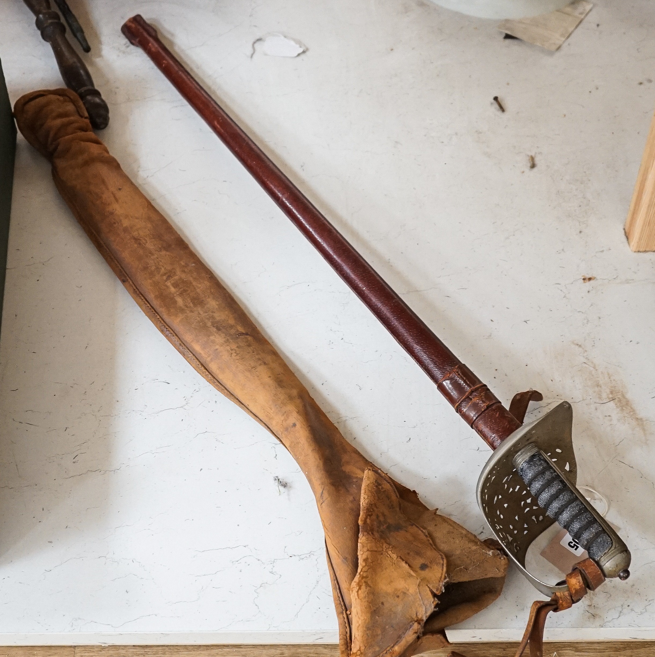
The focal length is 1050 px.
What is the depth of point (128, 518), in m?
1.09
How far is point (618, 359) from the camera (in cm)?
116.8
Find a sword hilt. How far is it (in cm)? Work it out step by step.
Location: (571, 511)
Endpoints: (520, 452), (627, 577)
Span in pixels = sqrt((627 - 520)^2 + (577 - 452)^2) = 165 px
True span ≈ 15.0 cm
Depth = focal length * true span / span in pixels = 1050 * 15.0 / 165 = 95.5 cm
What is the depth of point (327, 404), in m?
1.16
